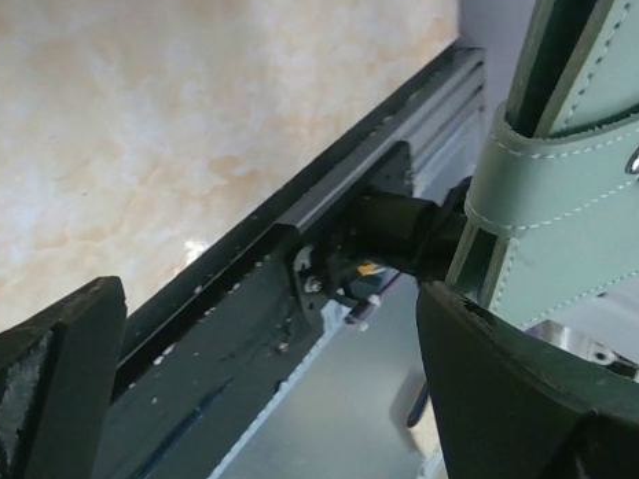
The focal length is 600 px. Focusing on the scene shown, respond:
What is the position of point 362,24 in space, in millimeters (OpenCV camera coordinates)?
(33, -171, 469)

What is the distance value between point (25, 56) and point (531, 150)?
8.61 inches

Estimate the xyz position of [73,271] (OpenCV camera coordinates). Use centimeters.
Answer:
(-12.3, 1.6, 28.7)

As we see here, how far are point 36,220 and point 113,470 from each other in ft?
0.53

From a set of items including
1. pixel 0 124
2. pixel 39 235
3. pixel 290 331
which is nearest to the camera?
pixel 0 124

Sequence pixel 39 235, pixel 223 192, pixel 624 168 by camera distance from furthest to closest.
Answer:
1. pixel 223 192
2. pixel 39 235
3. pixel 624 168

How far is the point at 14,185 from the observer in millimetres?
250

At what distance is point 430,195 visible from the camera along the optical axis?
65.9 cm

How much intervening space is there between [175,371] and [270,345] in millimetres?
93

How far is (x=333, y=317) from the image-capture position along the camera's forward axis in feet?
1.74

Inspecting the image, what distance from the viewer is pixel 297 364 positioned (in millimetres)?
488

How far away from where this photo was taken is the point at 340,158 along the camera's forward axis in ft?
1.61

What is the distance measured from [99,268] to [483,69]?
0.57 meters

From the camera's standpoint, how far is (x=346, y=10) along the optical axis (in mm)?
446

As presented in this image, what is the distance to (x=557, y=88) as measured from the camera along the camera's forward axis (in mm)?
103

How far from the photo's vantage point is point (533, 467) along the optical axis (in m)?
0.09

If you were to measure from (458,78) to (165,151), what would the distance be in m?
0.43

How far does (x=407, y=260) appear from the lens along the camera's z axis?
471 millimetres

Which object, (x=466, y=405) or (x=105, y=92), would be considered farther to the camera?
(x=105, y=92)

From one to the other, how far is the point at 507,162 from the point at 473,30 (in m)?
0.64

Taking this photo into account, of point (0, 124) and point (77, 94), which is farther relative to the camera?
point (77, 94)

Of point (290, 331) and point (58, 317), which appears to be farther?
point (290, 331)

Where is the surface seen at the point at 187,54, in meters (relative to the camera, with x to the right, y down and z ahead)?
(-0.073, -0.102, 0.319)
